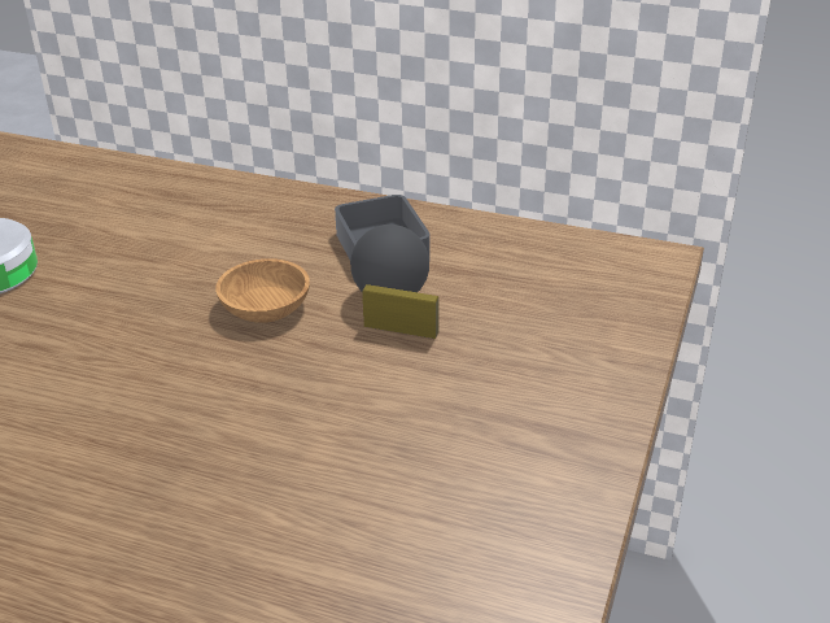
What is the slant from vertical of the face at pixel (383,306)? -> Approx. 0°
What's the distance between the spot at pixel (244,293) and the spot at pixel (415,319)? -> Approx. 0.160m
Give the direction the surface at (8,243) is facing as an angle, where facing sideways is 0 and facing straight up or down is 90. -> Approx. 89°
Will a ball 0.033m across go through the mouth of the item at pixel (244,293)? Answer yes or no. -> Yes
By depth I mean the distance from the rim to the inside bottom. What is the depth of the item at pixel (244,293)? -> Approx. 0.019m
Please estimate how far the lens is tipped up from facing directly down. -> Approx. 54°
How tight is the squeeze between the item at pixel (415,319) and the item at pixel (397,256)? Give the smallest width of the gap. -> Approx. 0.005m
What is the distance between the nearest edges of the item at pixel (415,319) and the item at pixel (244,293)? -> Approx. 0.052m
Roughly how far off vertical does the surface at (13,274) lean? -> Approx. 0°
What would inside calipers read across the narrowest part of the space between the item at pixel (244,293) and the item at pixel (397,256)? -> Approx. 0.036m
